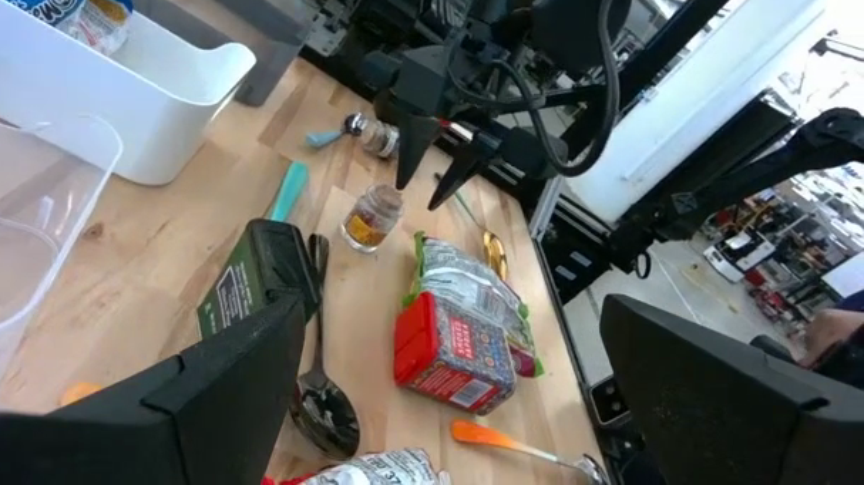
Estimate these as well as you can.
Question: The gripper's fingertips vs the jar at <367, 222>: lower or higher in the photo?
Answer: The gripper's fingertips are lower in the photo.

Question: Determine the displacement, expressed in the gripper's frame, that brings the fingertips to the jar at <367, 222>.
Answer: Shift 0.051 m to the left, 0.077 m down and 0.297 m forward.

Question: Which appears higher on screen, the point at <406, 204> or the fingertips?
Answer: In the image, the point at <406, 204> appears higher than the fingertips.

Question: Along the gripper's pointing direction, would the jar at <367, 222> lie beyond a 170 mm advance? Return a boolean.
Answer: True

